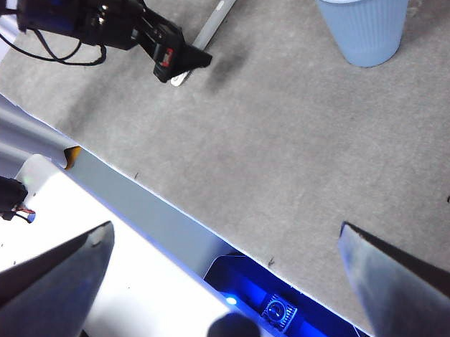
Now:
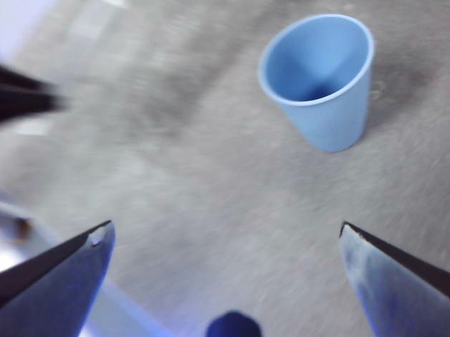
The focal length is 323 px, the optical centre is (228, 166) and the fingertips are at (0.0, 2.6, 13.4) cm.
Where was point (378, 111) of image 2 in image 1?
[414, 27]
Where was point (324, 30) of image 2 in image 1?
out of view
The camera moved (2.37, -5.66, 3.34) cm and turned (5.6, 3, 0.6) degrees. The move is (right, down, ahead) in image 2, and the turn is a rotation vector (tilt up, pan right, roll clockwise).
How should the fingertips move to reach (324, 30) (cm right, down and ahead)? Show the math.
Match in image 1: out of view, so can't triangulate
Estimated depth ≈ 25.8 cm
Right of the camera = (x − centre x) × depth ÷ focal length = (324 − 228) × 25.8 ÷ 323 = 7.7 cm
Down from the camera = (y − centre y) × depth ÷ focal length = (30 − 166) × 25.8 ÷ 323 = -10.9 cm
From the fingertips = (right, down, depth) − fingertips = (7.7, -10.9, 25.8) − (0.0, 2.6, 13.4) = (7.7, -13.5, 12.4) cm
Between the fingers? no
